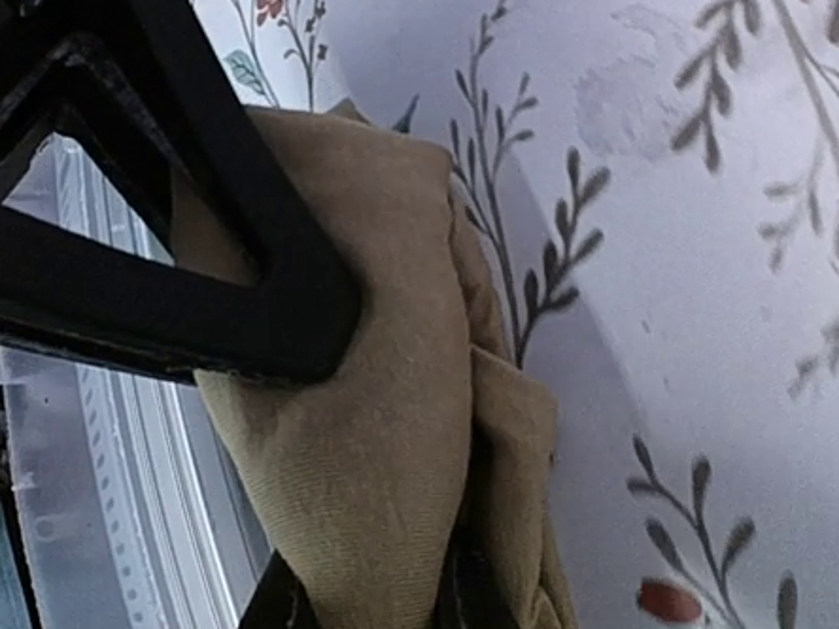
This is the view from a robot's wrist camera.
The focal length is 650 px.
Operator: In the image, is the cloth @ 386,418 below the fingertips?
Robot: no
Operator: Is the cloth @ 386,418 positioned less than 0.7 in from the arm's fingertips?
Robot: no
